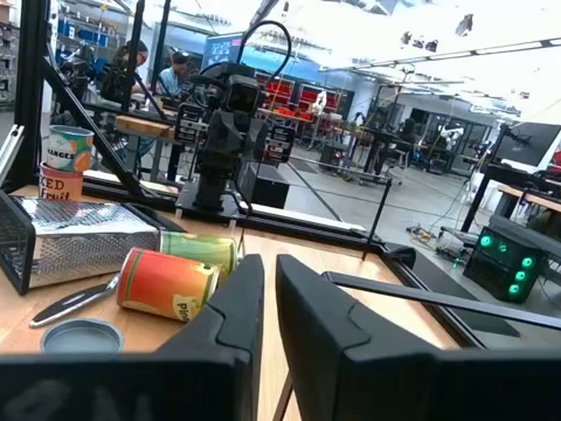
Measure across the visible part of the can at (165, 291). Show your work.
Real size: about 6.4 cm
Opposite edges: (160, 315), (173, 256)
Size in the image = sqrt((173 - 160)^2 + (315 - 256)^2) = 60 px
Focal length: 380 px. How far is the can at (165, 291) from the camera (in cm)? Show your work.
Distance = focal length * real size / size in the image = 380 * 6.4 / 60 = 40.5 cm
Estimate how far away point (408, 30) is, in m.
4.640
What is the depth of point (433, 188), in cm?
488.3
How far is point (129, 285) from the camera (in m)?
0.396
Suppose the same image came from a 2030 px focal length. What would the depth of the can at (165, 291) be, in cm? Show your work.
Distance = focal length * real size / size in the image = 2030 * 6.4 / 60 = 216.5 cm
